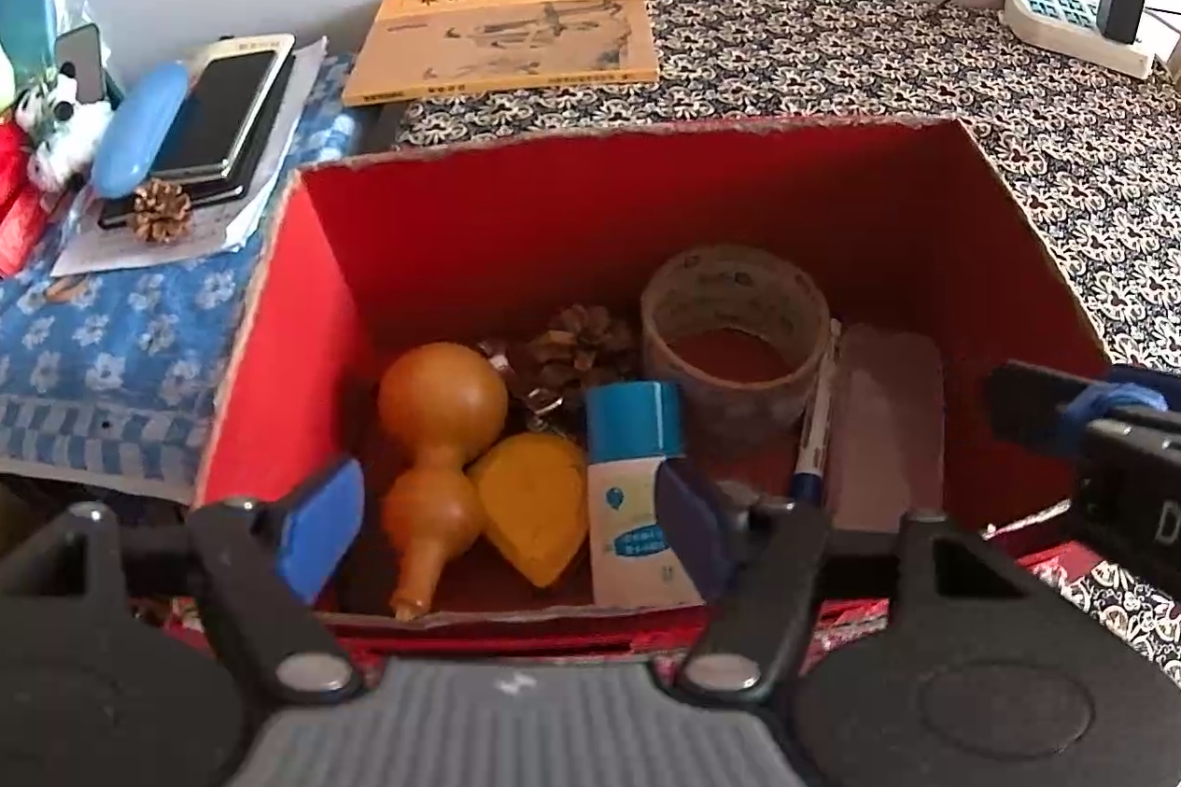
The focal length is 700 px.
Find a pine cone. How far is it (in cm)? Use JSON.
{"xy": [580, 348], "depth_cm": 30.4}
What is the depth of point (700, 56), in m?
0.527
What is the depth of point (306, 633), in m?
0.066
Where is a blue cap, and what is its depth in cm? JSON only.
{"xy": [634, 419], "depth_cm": 26.3}
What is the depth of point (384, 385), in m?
0.292
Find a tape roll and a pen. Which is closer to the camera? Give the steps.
Tape roll: pixel (734, 323), depth ≈ 34.0 cm
Pen: pixel (818, 427), depth ≈ 29.1 cm
Depths: 29.1 < 34.0
Answer: pen
